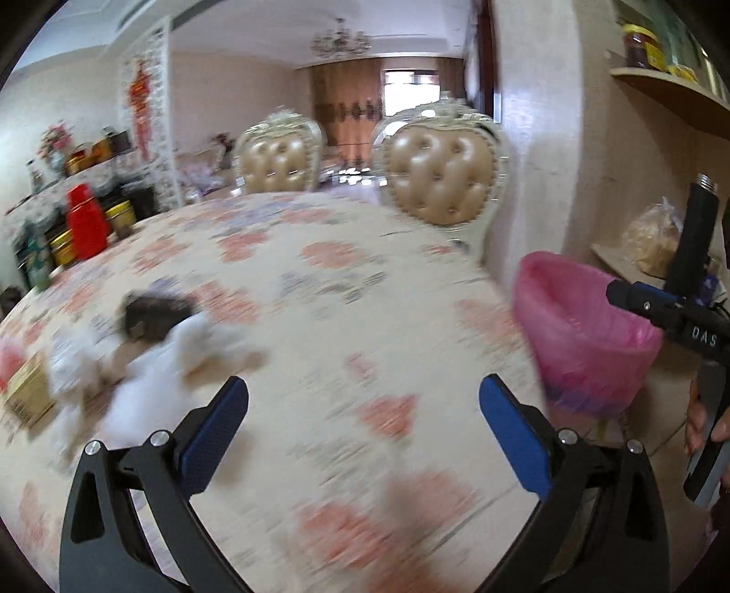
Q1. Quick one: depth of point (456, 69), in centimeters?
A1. It's roughly 340 cm from the lens.

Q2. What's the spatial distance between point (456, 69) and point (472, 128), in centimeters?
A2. 434 cm or so.

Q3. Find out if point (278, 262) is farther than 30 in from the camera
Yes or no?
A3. no

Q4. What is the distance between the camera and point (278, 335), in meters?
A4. 0.27 m from the camera.

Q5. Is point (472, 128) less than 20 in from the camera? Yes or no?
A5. no

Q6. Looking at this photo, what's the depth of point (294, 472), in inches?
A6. 6 in or so.

